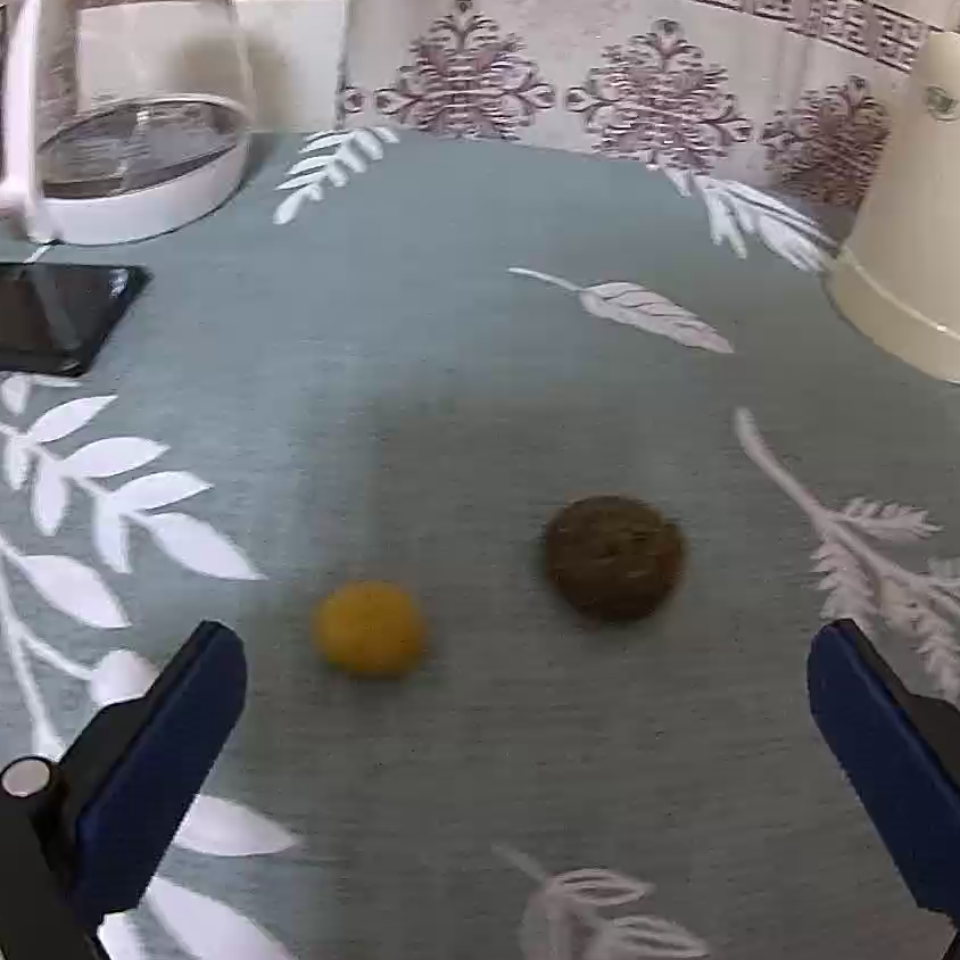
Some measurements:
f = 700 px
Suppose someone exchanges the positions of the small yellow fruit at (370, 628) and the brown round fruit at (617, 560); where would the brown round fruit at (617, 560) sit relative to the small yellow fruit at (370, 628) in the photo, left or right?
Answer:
left
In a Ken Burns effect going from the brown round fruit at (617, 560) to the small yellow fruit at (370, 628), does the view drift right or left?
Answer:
left
